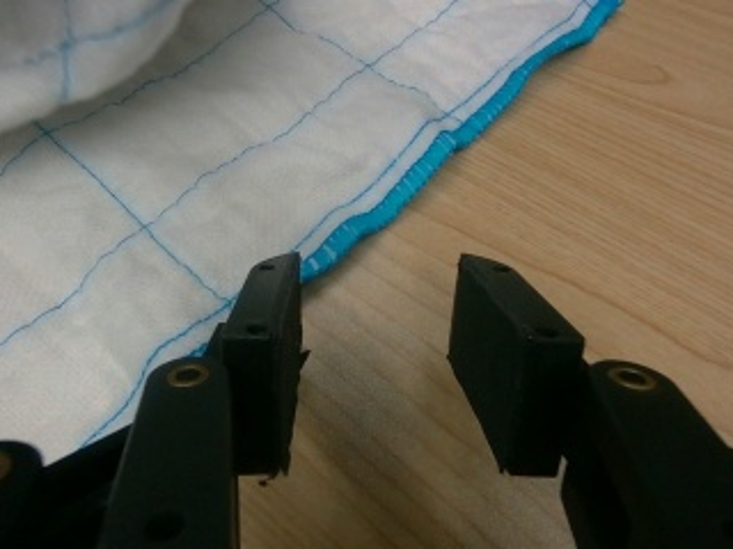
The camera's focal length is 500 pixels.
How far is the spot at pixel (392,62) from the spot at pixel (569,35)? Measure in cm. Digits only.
6.4
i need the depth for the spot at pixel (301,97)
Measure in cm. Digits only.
16.0
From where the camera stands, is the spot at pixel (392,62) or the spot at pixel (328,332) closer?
spot at pixel (328,332)
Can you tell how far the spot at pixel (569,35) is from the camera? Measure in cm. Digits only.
18.0
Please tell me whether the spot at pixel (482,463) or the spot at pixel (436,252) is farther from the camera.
spot at pixel (436,252)
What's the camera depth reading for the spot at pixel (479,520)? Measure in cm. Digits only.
10.1
